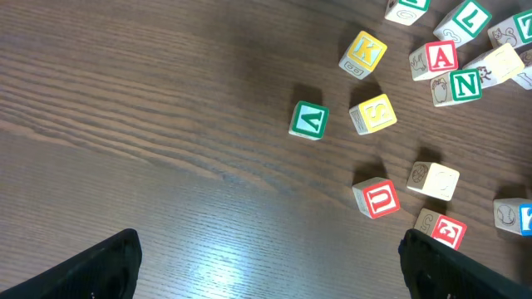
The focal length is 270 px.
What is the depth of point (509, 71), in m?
0.263
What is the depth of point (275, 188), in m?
0.285
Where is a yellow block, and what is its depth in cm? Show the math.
Pixel: (366, 51)
Endpoints: (353, 42), (379, 59)
Size in the image = sqrt((379 - 353)^2 + (59 - 42)^2) = 31 px
Actual size ≈ 3.0 cm
Depth = focal length * actual size / size in the image = 270 * 3.0 / 31 = 26.1 cm
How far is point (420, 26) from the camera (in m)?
0.292
